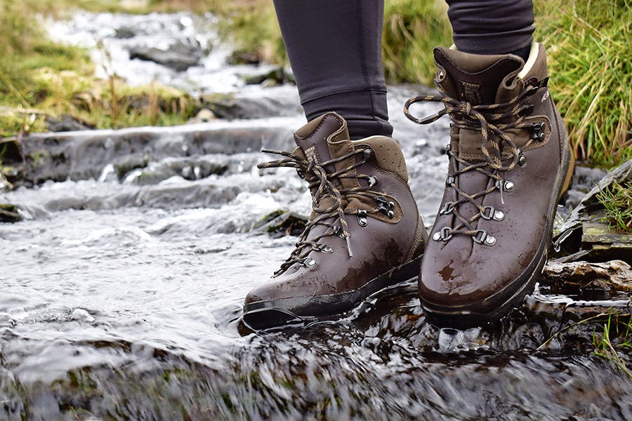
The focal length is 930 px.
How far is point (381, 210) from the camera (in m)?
0.903
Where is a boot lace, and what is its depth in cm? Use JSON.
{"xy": [489, 149], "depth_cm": 85.3}
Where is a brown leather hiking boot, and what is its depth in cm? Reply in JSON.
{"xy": [493, 184], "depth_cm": 84.9}
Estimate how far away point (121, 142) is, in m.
2.070
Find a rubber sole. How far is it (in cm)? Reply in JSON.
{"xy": [514, 288], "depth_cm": 81.2}
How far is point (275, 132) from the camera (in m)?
2.141
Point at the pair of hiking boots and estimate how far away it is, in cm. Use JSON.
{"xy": [465, 223], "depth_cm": 83.6}
